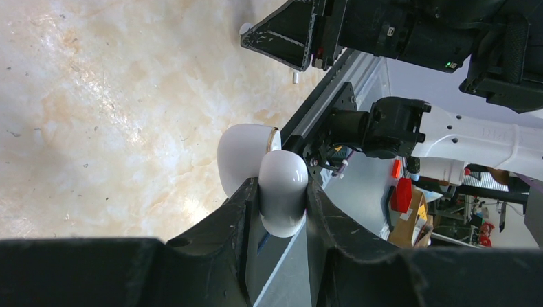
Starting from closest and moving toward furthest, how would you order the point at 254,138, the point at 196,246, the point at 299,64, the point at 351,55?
the point at 196,246 < the point at 254,138 < the point at 299,64 < the point at 351,55

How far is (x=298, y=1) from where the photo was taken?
263 mm

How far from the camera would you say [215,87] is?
314 millimetres

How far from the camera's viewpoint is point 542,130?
14.44 inches

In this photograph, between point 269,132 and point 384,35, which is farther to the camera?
point 384,35

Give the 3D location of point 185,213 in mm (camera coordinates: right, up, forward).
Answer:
(-87, -61, 306)

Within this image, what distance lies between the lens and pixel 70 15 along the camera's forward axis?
20.5cm

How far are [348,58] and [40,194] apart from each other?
51.0 centimetres

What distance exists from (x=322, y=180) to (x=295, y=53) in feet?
0.930

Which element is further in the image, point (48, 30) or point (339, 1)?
point (339, 1)

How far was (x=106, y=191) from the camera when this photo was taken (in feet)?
0.790

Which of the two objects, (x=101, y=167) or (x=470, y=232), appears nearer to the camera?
(x=101, y=167)

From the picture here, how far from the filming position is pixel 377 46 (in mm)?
257

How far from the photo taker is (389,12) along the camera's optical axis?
0.241 m

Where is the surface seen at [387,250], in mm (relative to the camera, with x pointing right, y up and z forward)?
(26, -22, 66)

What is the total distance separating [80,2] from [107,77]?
0.052m

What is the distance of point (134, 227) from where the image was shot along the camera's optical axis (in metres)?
0.264

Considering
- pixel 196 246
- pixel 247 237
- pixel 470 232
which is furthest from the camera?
pixel 470 232

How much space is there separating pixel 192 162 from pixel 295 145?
0.180 m

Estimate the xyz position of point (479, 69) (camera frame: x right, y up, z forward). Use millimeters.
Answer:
(168, 68, 231)

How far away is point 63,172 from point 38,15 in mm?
105

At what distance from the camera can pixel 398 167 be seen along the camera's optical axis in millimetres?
856

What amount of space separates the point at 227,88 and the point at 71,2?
6.09 inches
